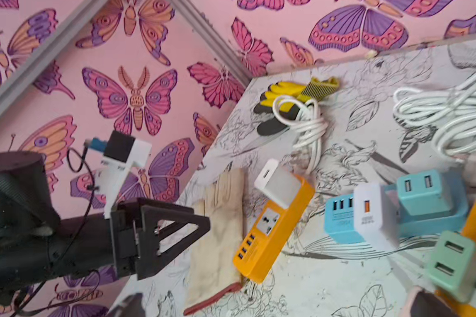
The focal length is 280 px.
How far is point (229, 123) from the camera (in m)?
0.77
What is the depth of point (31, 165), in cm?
24.1
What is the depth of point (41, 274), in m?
0.26
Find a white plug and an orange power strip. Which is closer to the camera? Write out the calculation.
White plug: pixel (374, 207), depth ≈ 27.6 cm
Orange power strip: pixel (264, 242), depth ≈ 40.9 cm
Comparison: 27.6 < 40.9
Closer: white plug
